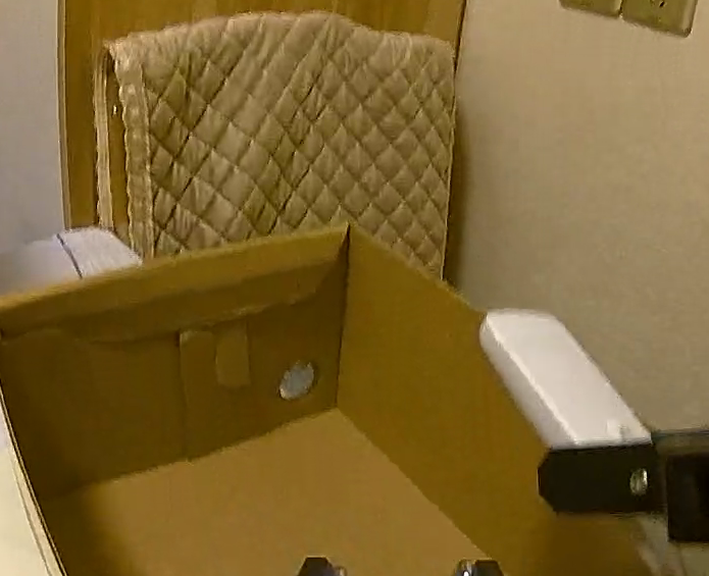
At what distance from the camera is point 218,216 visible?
72.7cm

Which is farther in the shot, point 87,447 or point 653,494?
point 87,447

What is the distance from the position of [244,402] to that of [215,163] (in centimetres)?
33.8

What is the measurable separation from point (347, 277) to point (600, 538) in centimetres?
21.0

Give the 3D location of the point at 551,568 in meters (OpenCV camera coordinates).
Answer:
(0.095, 0.134, 0.341)

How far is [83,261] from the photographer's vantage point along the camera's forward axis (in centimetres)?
65.7

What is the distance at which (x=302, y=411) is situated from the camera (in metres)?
0.469

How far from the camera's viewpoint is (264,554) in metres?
0.377

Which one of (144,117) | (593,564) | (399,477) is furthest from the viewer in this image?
(144,117)

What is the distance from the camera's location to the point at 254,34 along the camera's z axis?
70.6 centimetres

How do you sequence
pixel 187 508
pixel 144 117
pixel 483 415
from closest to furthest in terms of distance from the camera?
pixel 483 415 → pixel 187 508 → pixel 144 117

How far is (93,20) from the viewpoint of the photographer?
63.4 centimetres

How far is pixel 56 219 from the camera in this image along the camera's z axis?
0.744m

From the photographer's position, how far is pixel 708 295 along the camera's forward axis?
0.746 metres

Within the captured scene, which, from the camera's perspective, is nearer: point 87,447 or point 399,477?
point 87,447

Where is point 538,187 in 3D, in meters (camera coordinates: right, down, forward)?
(0.219, -0.125, 0.899)

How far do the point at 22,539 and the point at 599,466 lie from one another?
31.9 cm

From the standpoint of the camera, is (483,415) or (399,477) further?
(399,477)

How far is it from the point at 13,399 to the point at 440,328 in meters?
0.219

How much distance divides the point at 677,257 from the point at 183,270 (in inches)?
22.77

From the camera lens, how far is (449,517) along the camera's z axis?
1.341 feet

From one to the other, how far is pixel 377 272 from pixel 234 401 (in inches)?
4.40

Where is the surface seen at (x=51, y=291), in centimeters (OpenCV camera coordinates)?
(-14.6, -0.2, 34.9)
